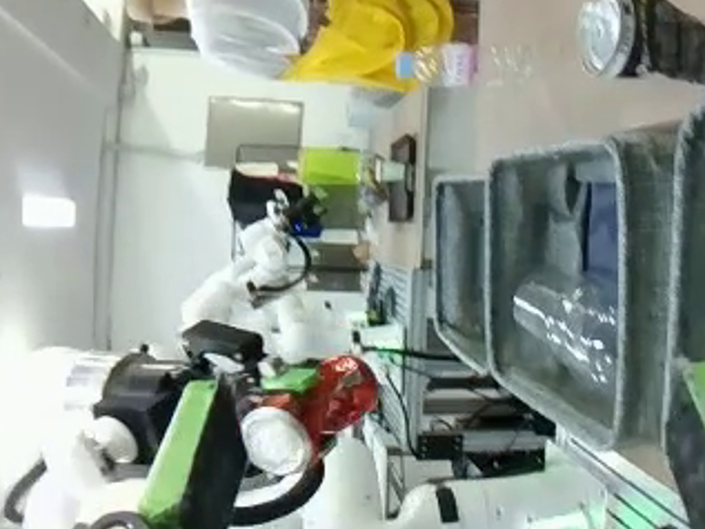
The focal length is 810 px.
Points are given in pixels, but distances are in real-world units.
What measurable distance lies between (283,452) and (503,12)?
793 mm

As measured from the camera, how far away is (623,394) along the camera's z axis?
49.7 centimetres

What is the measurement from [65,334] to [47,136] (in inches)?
44.37

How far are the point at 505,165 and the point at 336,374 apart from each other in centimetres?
29.7

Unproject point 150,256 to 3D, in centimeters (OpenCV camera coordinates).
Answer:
(-132.4, -3.5, 517.5)

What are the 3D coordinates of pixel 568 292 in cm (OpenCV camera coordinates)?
(19.8, 2.8, 72.7)

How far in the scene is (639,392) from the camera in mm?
498

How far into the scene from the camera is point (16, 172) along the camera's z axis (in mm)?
3755

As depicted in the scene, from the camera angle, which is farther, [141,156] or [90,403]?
[141,156]

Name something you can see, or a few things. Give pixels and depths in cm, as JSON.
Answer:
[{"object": "black can", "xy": [674, 36], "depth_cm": 43.1}]

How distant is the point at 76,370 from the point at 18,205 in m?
3.49

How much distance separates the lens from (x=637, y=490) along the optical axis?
0.94m

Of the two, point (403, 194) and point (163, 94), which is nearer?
point (403, 194)

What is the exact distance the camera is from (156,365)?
0.61 metres

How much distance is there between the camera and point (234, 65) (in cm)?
253.7

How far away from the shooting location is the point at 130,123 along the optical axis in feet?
16.98

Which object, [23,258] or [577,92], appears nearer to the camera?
[577,92]

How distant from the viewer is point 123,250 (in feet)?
16.90
